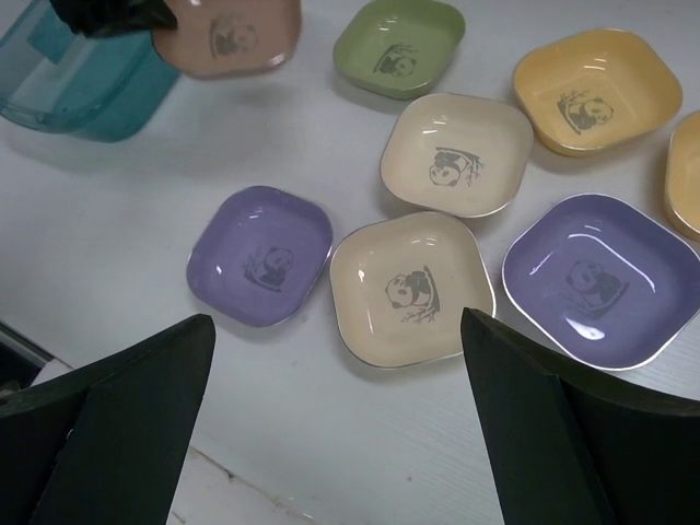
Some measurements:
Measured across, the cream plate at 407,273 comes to 0.145m.
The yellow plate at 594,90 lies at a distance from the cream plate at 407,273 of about 0.294m.
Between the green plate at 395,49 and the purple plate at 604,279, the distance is 0.374m.
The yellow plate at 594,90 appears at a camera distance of 0.472m.
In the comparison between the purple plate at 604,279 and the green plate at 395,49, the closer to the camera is the purple plate.
